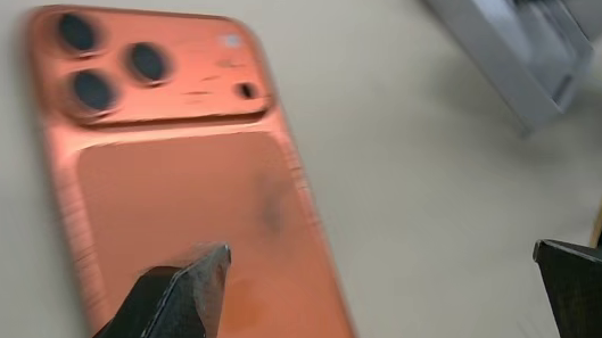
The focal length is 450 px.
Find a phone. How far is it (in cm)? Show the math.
Location: (173, 157)
Edge pixels: (79, 279), (313, 205)
Size in pixels = sqrt((313 - 79)^2 + (279 - 205)^2) = 245 px
Real size: about 7.3 cm
Distance = focal length * real size / size in pixels = 450 * 7.3 / 245 = 13.4 cm
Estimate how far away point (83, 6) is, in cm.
12.8
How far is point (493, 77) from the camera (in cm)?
23.6
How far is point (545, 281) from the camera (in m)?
0.097
